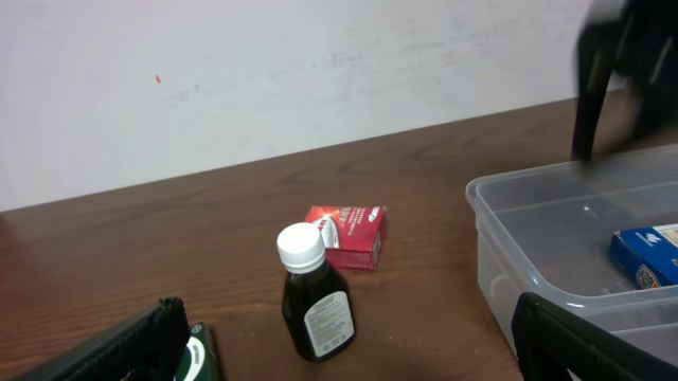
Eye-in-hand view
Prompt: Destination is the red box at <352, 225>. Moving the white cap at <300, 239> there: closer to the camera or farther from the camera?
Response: farther

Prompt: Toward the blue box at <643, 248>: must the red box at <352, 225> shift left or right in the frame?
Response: right

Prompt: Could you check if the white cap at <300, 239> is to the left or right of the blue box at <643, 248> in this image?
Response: left

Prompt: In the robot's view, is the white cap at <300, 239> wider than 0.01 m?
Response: yes

